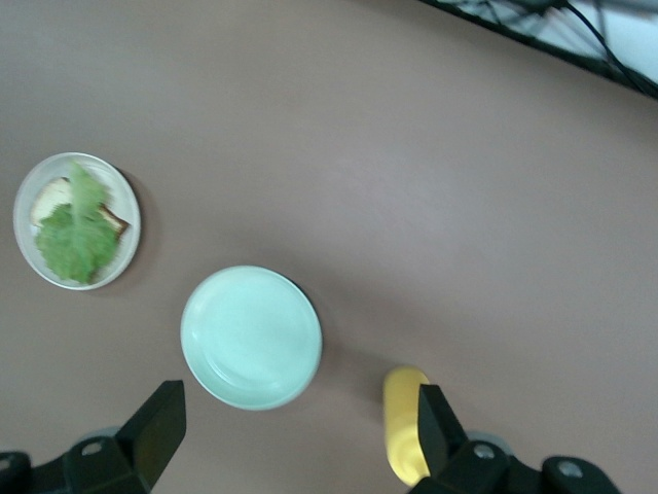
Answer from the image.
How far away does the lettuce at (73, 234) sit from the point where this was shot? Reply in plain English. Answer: Along the camera's viewing axis, the lettuce at (73, 234) is 56.7 cm out.
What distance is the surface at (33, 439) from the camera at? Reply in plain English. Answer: The scene depth at the surface at (33, 439) is 63.3 cm.
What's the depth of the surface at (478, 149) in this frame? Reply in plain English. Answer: From where the picture was taken, the surface at (478, 149) is about 51.6 cm away.
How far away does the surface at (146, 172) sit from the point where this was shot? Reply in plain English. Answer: The camera sees the surface at (146, 172) at a depth of 58.3 cm.
